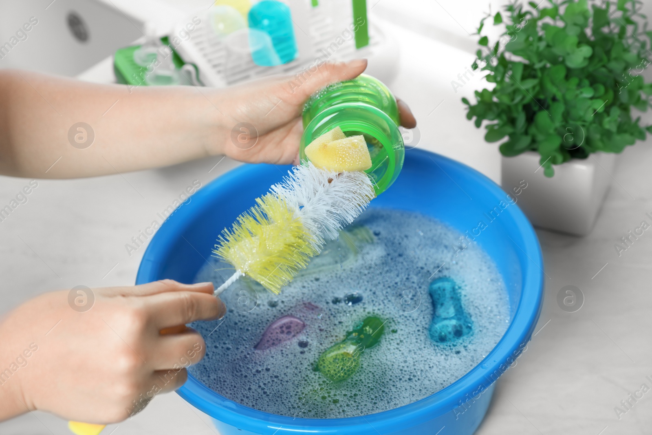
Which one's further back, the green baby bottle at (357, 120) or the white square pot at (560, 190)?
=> That's the white square pot.
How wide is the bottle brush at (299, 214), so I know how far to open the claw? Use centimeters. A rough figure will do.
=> Maybe 6 centimeters.
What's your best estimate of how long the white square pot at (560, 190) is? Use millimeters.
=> 90 millimeters or so.
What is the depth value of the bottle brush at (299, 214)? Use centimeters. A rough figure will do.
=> About 64 centimeters.
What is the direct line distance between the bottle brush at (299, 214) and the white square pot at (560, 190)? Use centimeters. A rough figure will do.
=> Roughly 25 centimeters.
